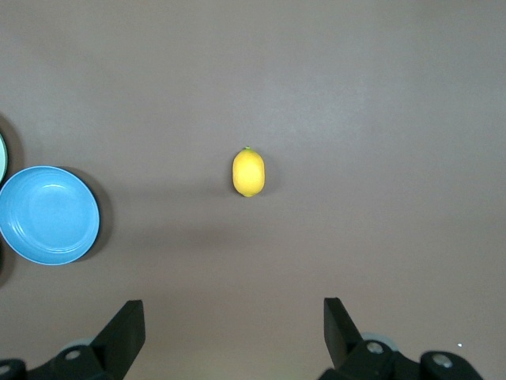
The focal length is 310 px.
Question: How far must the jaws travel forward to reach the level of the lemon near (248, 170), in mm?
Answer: 392 millimeters

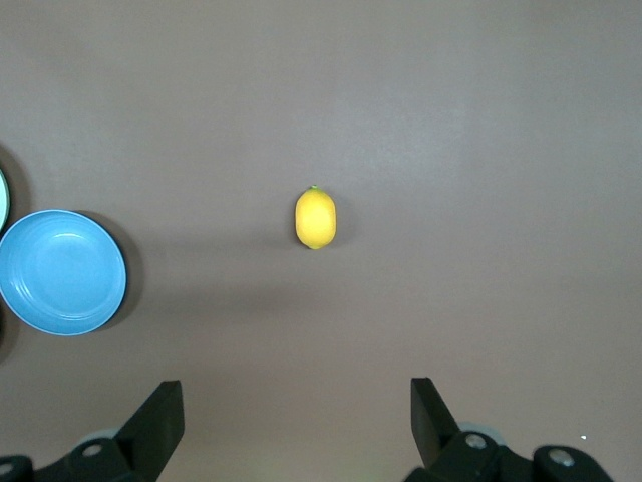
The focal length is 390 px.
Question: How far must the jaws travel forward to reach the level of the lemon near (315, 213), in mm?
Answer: 392 millimeters

